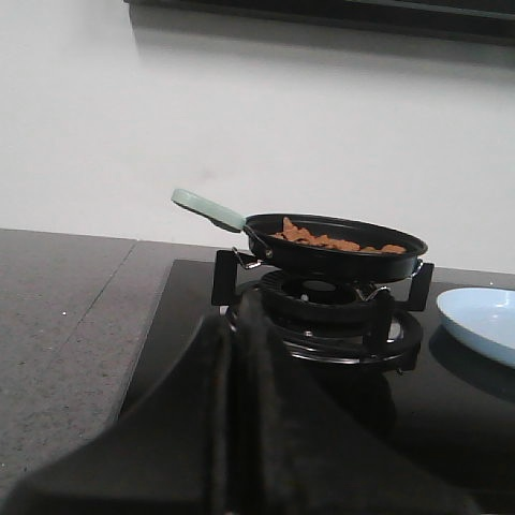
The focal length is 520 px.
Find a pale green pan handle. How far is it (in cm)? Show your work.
Position in the image: (208, 209)
Endpoints: (172, 194), (244, 227)
Size in the image = √((244 - 172)² + (227 - 194)²) = 79 px
Real size ≈ 6.3 cm
Distance = focal length × real size / size in the image = 520 × 6.3 / 79 = 41.5 cm
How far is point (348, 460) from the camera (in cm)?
6.1
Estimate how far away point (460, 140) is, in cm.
73.0
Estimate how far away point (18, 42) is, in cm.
68.5
